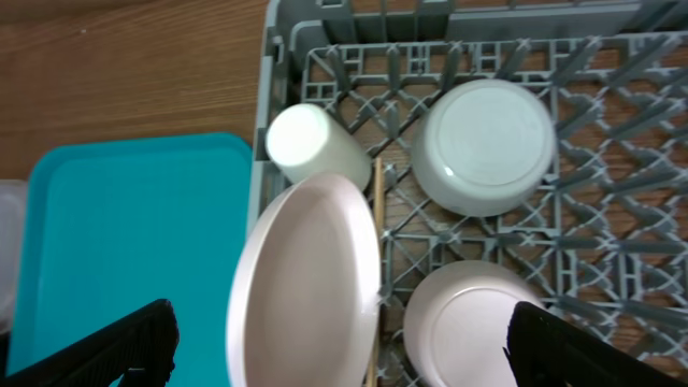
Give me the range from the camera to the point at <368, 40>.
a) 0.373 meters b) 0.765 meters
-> a
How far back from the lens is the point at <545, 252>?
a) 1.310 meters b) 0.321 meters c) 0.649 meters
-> b
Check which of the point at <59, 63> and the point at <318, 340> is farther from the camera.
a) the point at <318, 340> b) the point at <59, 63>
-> b
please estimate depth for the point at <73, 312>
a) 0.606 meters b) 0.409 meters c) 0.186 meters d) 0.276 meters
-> b
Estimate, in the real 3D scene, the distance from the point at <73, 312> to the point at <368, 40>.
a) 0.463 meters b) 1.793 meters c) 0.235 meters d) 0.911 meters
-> a
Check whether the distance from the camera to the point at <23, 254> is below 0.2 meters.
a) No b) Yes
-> a
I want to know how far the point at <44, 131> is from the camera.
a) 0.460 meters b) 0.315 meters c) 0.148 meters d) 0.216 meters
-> a
